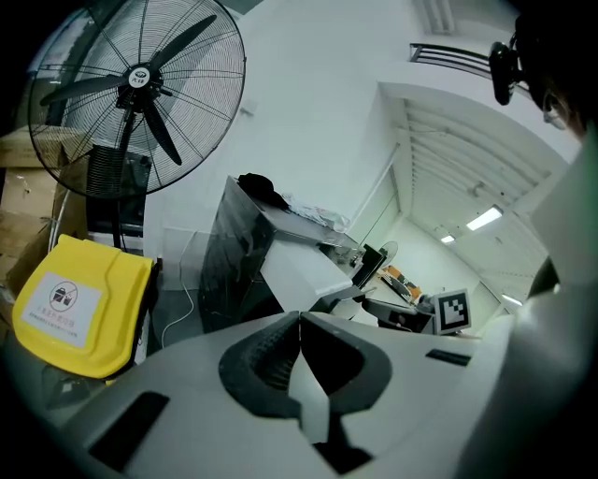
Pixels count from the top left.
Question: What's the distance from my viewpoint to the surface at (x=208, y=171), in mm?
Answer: 706 mm

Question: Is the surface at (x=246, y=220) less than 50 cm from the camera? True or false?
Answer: True

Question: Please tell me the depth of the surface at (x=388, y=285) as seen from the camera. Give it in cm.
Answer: 414.1 cm

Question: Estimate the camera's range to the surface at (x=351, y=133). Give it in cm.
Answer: 115.1 cm

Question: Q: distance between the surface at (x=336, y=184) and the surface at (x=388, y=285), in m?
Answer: 4.255 m

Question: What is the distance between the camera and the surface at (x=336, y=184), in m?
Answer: 1.456 m

